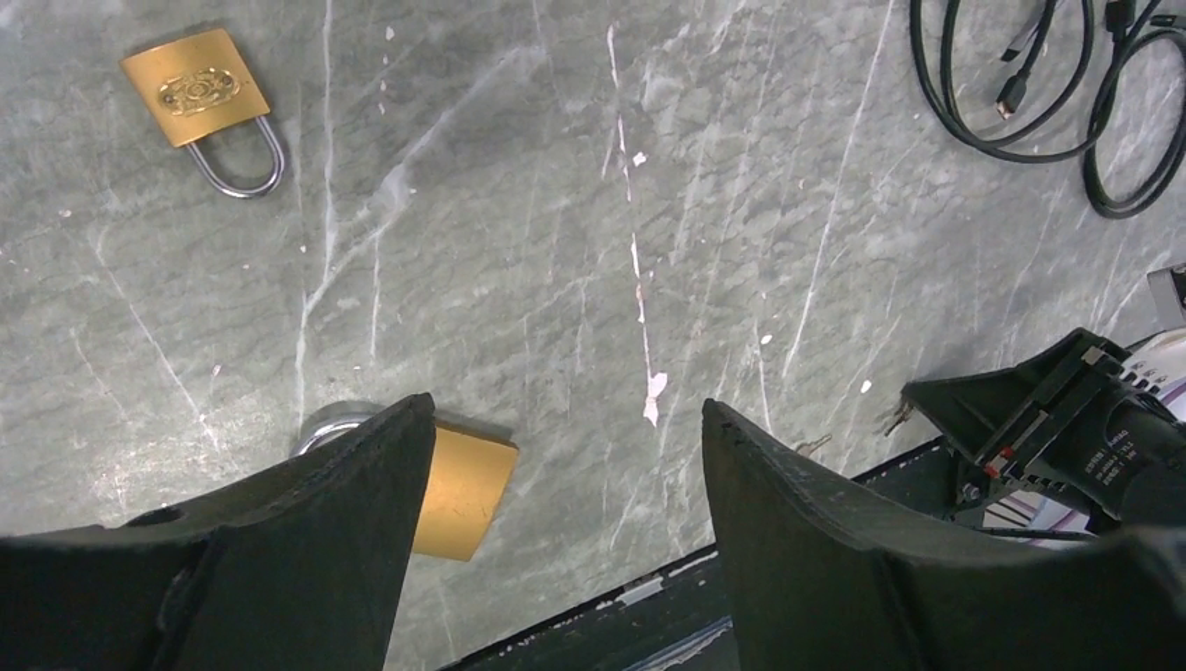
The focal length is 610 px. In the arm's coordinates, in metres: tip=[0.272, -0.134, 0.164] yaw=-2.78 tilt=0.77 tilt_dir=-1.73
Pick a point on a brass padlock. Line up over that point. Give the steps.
Brass padlock: pixel (195, 84)
Going straight down, the gripper lands at: (436, 306)
Gap right in the picture ≈ -0.085 m
Gap up in the picture ≈ 0.090 m
Picture right, in the arm's axes = (cos(yaw), sin(yaw)) = (cos(-2.78), sin(-2.78)) = (-0.935, -0.354)
Picture up, in the arm's axes = (-sin(yaw), cos(yaw)) = (0.354, -0.935)
Move = gap right · picture right + gap up · picture up = -0.085 · (-0.935, -0.354) + 0.090 · (0.354, -0.935) = (0.111, -0.054) m
Target = tip + move = (0.272, -0.134) + (0.111, -0.054) = (0.383, -0.188) m
Distance to move = √(0.111² + (-0.054)²) = 0.123 m
Lined up to begin with (within 0.02 m)? 0.123 ≥ 0.02, so no
